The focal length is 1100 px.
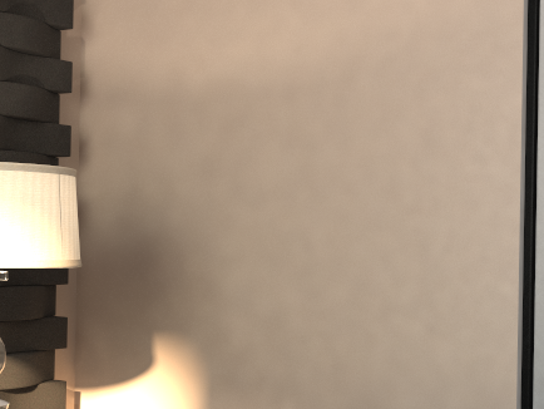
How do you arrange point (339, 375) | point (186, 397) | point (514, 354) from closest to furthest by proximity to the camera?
1. point (514, 354)
2. point (339, 375)
3. point (186, 397)

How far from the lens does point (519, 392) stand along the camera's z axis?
9.64 ft

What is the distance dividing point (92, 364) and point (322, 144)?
1.08 metres

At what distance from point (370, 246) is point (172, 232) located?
68 cm

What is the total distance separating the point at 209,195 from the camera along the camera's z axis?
3.39 metres

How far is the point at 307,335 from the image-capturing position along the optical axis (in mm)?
3216

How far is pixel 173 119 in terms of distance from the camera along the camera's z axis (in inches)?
137

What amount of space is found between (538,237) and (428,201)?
315mm

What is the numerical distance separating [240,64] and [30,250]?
1184mm

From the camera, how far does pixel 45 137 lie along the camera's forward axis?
338 cm

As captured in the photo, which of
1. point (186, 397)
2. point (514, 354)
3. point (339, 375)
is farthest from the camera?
point (186, 397)

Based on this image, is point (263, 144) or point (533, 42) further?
point (263, 144)

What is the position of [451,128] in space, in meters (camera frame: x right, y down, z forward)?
(0.49, -0.21, 3.03)

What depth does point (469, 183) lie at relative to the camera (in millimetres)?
3001

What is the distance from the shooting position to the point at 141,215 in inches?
138

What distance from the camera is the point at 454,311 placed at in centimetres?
301

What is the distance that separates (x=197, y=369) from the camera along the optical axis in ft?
11.1

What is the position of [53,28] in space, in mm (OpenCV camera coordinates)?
(-677, -545, 3437)

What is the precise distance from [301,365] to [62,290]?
0.86 meters

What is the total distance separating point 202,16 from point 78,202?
742 millimetres

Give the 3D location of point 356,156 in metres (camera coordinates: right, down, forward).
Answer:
(0.24, -0.14, 3.16)

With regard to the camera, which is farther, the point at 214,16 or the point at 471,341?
the point at 214,16

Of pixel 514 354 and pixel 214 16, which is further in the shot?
pixel 214 16
